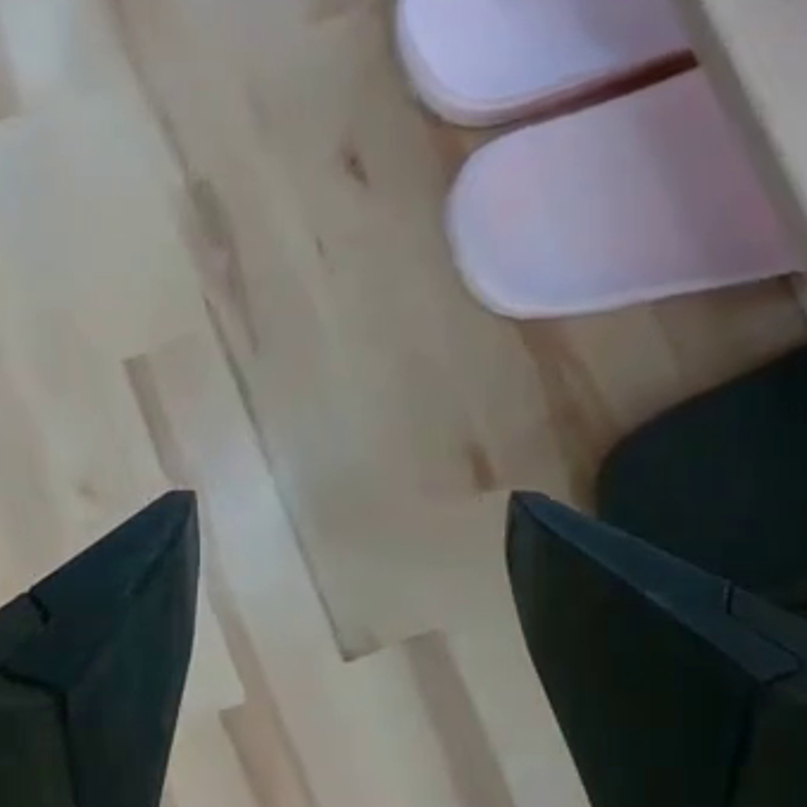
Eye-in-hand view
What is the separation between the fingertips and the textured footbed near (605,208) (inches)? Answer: 9.8
